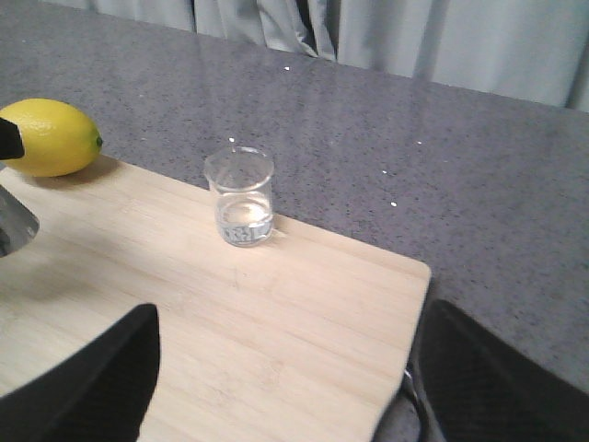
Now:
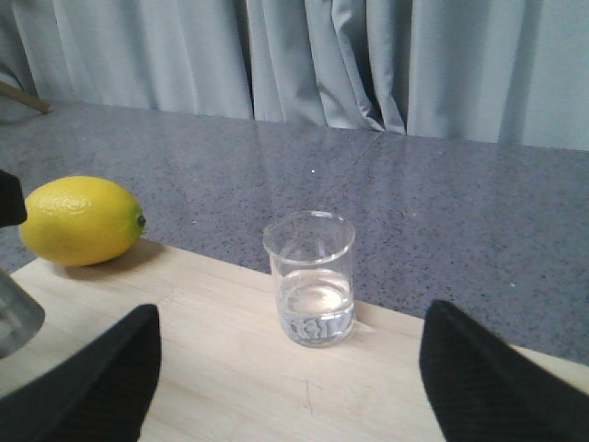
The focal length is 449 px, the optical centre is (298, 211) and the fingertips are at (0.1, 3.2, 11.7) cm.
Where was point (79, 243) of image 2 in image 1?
[46, 160]
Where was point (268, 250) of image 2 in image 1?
[207, 177]
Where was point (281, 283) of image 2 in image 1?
[217, 200]
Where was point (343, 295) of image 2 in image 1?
[265, 210]
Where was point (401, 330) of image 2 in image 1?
[306, 236]
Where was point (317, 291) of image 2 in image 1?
[246, 207]
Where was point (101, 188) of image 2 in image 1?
[62, 112]
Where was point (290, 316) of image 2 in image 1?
[224, 225]
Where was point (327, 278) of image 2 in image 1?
[253, 197]
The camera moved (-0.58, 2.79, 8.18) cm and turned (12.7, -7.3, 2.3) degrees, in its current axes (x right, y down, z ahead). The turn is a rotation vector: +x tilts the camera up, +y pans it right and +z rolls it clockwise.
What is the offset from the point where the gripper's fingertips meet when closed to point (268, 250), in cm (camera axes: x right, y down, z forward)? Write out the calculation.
Same point in image 1: (207, 177)
Lens distortion: small
Without the rotation = (207, 177) rotated by (-12.7, 7.3, -2.3) degrees = (266, 279)
Parallax in y = 279 − 250 = 29 px
Pixels from centre = 279 − 211 = 68 px
Depth = (focal length × move down − pixels from centre × move ahead) / parallax = (449 × 2.79 − 68 × 8.18) / 29 = (1252.71 − 556.24) / 29 = 696.47 / 29 = 24.0 cm
Right of the camera = (x − centre x) × depth / focal length = (268 − 298) × 24.0 / 449 = -1.6 cm
Down from the camera = (y − centre y) × depth / focal length = (250 − 211) × 24.0 / 449 = 2.1 cm
From the fingertips = (right, down, depth) − fingertips = (-1.6, 2.1, 24.0) − (0.1, 3.2, 11.7) = (-1.7, -1.1, 12.3) cm
If I closed now, would that point be between the fingertips? no
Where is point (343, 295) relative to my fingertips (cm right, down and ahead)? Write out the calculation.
Same point in image 1: (265, 210)
Lens distortion: small
Without the rotation = (265, 210) rotated by (-12.7, 7.3, -2.3) degrees = (324, 311)
Parallax in x = 324 − 343 = -19 px
Pixels from centre = 324 − 298 = 26 px
Depth = (focal length × move right − pixels from centre × move ahead) / parallax = (449 × (-0.58) − 26 × 8.18) / (-19) = (-260.42 − 212.68) / (-19) = -473.1 / (-19) = 24.9 cm
Right of the camera = (x − centre x) × depth / focal length = (343 − 298) × 24.9 / 449 = 2.5 cm
Down from the camera = (y − centre y) × depth / focal length = (295 − 211) × 24.9 / 449 = 4.7 cm
From the fingertips = (right, down, depth) − fingertips = (2.5, 4.7, 24.9) − (0.1, 3.2, 11.7) = (2.4, 1.5, 13.2) cm
If I closed now, would that point be between the fingertips? no
